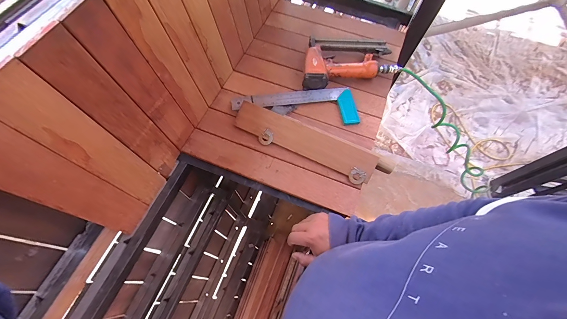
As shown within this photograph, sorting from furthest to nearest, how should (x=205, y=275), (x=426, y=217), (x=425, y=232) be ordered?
1. (x=205, y=275)
2. (x=426, y=217)
3. (x=425, y=232)

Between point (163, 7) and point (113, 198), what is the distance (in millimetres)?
345

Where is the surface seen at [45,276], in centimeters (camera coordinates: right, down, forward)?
(-41.2, 20.3, 44.8)

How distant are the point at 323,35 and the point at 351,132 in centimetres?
34.5

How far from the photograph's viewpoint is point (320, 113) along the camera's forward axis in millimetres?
646

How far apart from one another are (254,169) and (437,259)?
408 mm

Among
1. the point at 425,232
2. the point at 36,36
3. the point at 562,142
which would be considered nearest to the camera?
the point at 425,232

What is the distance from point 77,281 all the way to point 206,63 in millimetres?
495

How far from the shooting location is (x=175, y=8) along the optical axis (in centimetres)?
47.3

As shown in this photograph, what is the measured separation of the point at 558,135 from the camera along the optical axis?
1.79 meters

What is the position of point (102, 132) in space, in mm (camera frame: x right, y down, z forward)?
(-285, -43, 409)

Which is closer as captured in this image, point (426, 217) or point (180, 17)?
point (426, 217)

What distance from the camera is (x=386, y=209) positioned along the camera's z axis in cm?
139.2

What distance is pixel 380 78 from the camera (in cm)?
69.6

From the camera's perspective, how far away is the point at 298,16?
0.80 m

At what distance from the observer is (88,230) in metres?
0.49

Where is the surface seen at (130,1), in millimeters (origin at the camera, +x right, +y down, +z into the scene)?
(-231, -239, 391)

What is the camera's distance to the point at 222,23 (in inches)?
23.93

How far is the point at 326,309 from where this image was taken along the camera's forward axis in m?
0.28

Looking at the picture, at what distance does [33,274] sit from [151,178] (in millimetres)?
236

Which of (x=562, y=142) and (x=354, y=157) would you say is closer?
(x=354, y=157)

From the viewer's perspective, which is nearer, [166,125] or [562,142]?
[166,125]

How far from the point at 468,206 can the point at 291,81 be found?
47.2 cm
